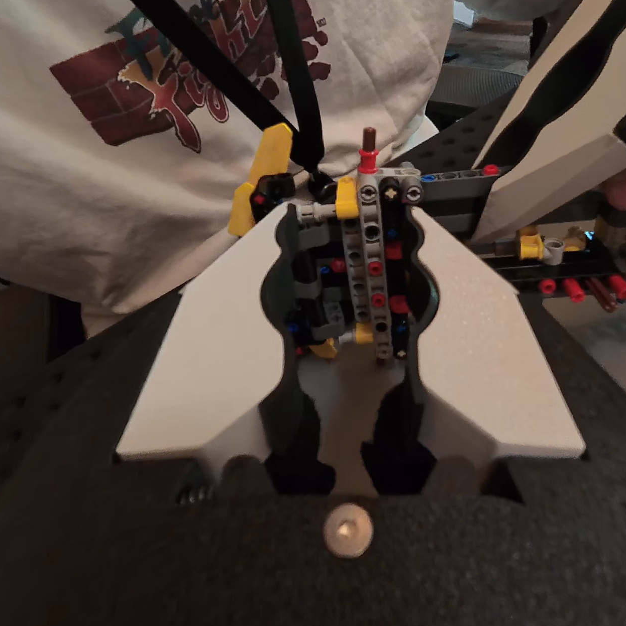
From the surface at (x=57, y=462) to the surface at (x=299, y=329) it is 0.117 m.
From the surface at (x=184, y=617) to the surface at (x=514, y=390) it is 0.056 m.
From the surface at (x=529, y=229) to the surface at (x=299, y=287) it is 0.093 m.
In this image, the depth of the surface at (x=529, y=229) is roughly 0.146 m.
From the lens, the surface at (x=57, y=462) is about 0.070 m away.
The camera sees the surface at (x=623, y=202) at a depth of 0.120 m.
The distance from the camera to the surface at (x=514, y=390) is 0.071 m.
